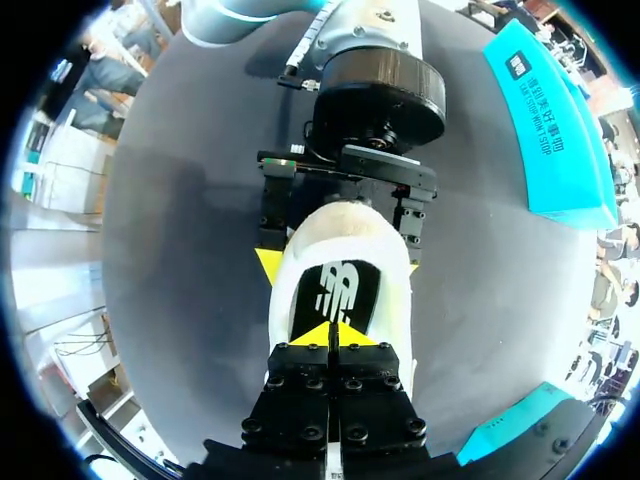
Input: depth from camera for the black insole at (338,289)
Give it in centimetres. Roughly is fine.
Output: 15 centimeters
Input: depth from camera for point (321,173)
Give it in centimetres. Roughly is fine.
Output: 15 centimeters
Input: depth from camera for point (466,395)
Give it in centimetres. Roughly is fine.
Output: 21 centimeters
